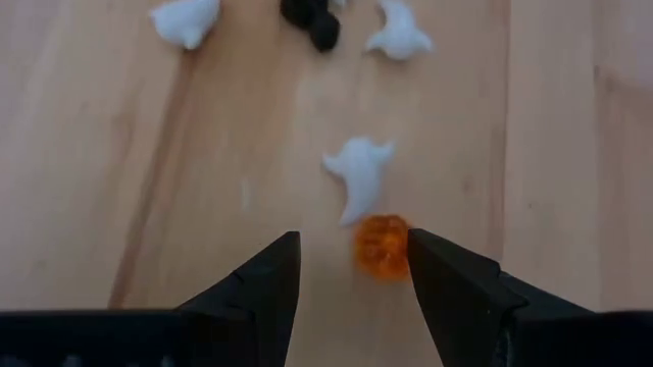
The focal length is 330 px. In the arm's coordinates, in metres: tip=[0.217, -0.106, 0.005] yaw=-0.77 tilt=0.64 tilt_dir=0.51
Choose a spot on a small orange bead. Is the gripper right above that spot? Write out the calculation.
Small orange bead: pixel (382, 246)
Where the gripper would land: (350, 246)
Offset right in the picture: about 0.010 m
Offset up in the picture: about 0.000 m
Picture right, in the arm's axes = (cos(yaw), sin(yaw)) = (cos(-0.77), sin(-0.77)) = (0.718, -0.696)
Picture up, in the arm's axes = (-sin(yaw), cos(yaw)) = (0.696, 0.718)
Move = offset right * picture right + offset up * picture up = 0.010 * (0.718, -0.696) + 0.000 * (0.696, 0.718) = (0.007, -0.007) m
Target = tip + move = (0.217, -0.106) + (0.007, -0.007) = (0.224, -0.113) m
Distance to move = sqrt(0.007^2 + (-0.007)^2) = 0.010 m
Lined up (within 0.02 m)? 0.010 < 0.02, so yes
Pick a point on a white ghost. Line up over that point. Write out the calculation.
White ghost: pixel (359, 175)
Where the gripper would land: (350, 246)
Offset right in the picture: about 0.003 m
Offset up in the picture: about 0.025 m
Picture right, in the arm's axes = (cos(yaw), sin(yaw)) = (cos(-0.77), sin(-0.77)) = (0.718, -0.696)
Picture up, in the arm's axes = (-sin(yaw), cos(yaw)) = (0.696, 0.718)
Move = offset right * picture right + offset up * picture up = 0.003 * (0.718, -0.696) + 0.025 * (0.696, 0.718) = (0.020, 0.016) m
Target = tip + move = (0.217, -0.106) + (0.020, 0.016) = (0.237, -0.090) m
Distance to move = sqrt(0.020^2 + 0.016^2) = 0.026 m
Lined up already (within 0.02 m)? 0.026 >= 0.02, so no
